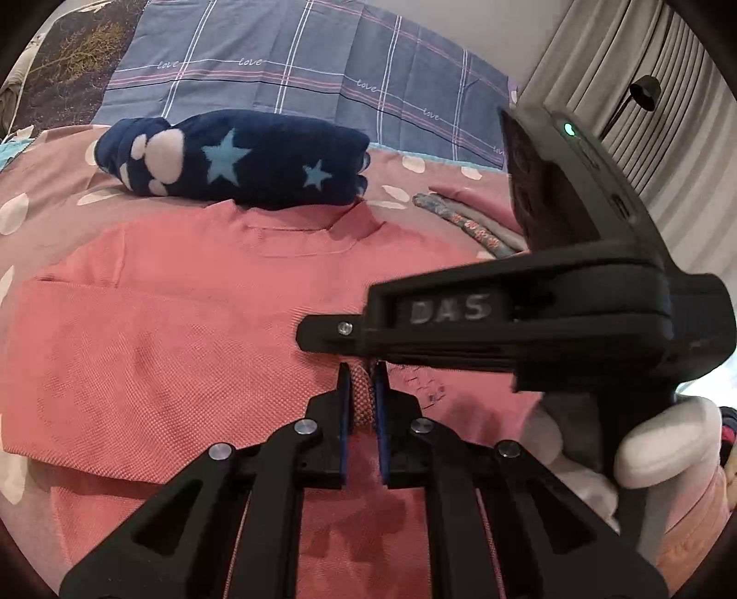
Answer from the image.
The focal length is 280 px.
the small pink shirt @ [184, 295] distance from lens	0.174 m
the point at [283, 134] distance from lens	0.221 m
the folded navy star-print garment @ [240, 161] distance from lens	0.224 m
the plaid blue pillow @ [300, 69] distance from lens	0.585 m
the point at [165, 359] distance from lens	0.141 m
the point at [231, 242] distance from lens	0.220 m
